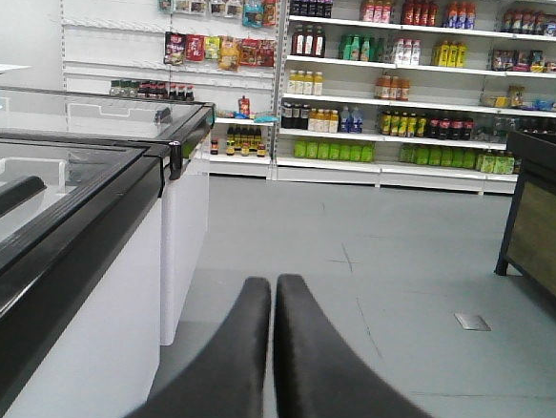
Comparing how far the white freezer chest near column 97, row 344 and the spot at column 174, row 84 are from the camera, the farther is the spot at column 174, row 84.
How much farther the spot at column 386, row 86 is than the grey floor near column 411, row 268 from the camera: 1.43 metres.
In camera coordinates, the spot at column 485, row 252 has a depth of 2.81 metres.
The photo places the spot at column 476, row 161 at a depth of 4.17 metres.
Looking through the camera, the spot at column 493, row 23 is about 3.96 metres away.
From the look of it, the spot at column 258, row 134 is 4.07 metres from the camera.
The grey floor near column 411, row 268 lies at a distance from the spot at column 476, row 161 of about 2.11 metres.
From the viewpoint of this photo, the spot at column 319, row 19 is 3.68 metres away.
